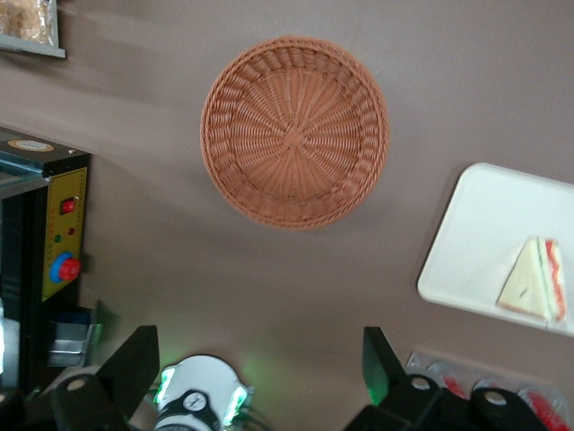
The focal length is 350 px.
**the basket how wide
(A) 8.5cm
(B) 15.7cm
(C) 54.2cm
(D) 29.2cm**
D

